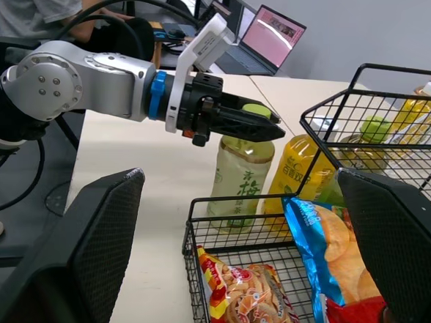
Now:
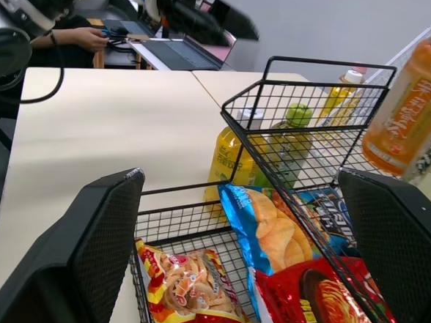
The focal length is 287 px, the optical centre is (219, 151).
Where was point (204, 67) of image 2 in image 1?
[259, 72]
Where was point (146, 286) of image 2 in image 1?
[207, 298]
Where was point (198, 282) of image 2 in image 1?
[262, 302]
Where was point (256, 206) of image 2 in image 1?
[325, 226]
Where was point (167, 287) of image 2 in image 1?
[230, 303]
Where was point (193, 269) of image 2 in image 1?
[257, 286]
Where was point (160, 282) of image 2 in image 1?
[222, 296]
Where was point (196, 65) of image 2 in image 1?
[251, 70]
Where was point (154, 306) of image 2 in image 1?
[215, 321]
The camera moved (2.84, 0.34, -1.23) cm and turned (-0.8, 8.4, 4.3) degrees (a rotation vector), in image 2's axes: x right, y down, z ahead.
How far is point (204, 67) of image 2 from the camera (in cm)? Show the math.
Match in image 1: (259, 72)
Lens distortion: small
With the camera's turn undone = (259, 72) rotated by (0.8, -8.4, -4.3) degrees = (211, 67)
Parallax in x = 211 - 204 = 7 px, too small to triangulate
Estimated depth ~ 112.7 cm
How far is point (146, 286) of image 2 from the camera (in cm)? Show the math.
Match in image 1: (207, 298)
Lens distortion: small
With the camera's turn undone = (207, 298) rotated by (0.8, -8.4, -4.3) degrees = (176, 297)
Parallax in x = 176 - 146 = 30 px
Pixels from centre = 176 - 219 = -43 px
Depth = (focal length * move right - pixels from centre * move ahead) / parallax = (287 * 2.84 - (-43) * (-1.23)) / 30 = (815.08 - 52.89) / 30 = 762.19 / 30 = 25.4 cm
